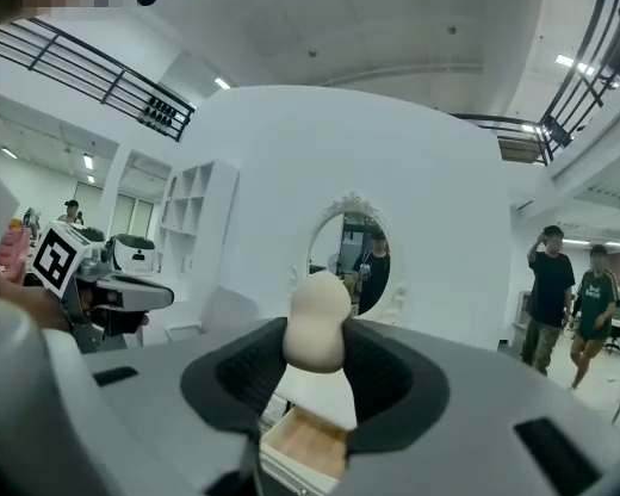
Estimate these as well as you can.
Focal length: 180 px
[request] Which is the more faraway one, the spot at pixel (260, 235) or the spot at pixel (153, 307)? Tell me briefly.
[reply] The spot at pixel (260, 235) sits farther back.
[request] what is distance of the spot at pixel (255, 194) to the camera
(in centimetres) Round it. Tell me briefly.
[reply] Close to 134 cm.
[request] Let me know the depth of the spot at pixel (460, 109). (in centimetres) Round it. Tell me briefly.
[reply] Around 336 cm.
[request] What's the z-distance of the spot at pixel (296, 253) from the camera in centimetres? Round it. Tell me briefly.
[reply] I'd estimate 108 cm.
